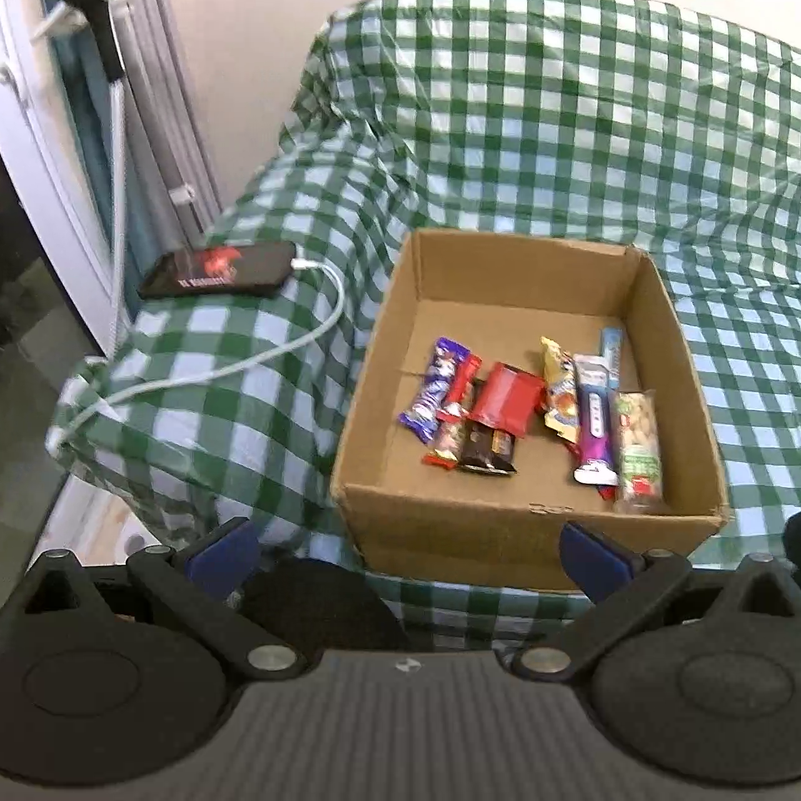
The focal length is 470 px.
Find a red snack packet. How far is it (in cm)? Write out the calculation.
Location: (513, 394)
Endpoints: (484, 388), (533, 411)
Apparent span = sqrt((533 - 484)**2 + (411 - 388)**2) = 54 px
Physical span ~ 5.1 cm
Depth = focal length * physical span / apparent span = 470 * 5.1 / 54 = 44.4 cm
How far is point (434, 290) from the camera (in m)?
0.55
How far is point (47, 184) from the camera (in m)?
0.68
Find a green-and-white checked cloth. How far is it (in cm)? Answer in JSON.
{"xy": [686, 137], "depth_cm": 56.5}
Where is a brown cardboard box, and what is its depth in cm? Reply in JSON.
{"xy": [488, 292], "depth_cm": 53.8}
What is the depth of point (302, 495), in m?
0.38
